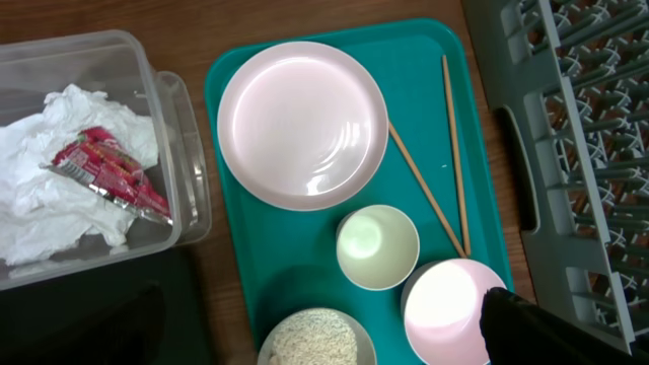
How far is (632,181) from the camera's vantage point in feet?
1.286

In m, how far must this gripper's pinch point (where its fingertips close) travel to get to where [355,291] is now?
0.299

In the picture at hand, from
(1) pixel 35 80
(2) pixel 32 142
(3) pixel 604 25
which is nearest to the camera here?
(1) pixel 35 80

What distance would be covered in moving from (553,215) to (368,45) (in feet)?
0.911

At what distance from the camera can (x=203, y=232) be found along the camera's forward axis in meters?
0.356

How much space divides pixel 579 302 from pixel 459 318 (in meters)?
0.123

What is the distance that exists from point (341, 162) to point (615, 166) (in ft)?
1.086

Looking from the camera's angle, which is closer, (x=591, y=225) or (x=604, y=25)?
(x=591, y=225)

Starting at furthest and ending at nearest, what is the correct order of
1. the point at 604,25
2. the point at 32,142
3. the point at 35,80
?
the point at 604,25, the point at 32,142, the point at 35,80

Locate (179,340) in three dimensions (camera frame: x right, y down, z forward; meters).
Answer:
(-0.158, 0.171, 0.356)

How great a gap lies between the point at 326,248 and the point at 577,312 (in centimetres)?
27.8

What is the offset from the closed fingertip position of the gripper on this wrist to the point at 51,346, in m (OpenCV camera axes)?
(-0.049, -0.004, -0.036)

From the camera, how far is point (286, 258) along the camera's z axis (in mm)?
371

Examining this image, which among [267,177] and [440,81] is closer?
[267,177]

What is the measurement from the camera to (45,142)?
0.324 meters

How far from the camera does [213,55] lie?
37.2 centimetres

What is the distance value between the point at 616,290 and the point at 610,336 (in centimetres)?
5.5

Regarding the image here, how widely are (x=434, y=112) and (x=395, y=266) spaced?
0.189 meters

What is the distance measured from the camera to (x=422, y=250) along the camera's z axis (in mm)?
387

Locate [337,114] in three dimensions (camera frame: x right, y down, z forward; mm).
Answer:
(13, -78, 372)

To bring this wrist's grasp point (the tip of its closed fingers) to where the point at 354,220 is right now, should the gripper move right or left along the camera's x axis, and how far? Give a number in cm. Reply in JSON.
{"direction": "right", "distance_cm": 3.3}

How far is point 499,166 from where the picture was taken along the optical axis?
1.324ft

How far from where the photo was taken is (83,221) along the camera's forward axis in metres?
0.333

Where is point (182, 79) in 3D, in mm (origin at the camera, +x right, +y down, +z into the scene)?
(-159, -115, 362)

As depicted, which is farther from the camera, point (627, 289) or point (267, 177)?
point (627, 289)

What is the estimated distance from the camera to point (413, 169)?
0.383m

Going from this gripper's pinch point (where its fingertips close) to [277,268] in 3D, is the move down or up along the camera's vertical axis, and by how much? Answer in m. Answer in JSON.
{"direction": "down", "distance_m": 0.062}
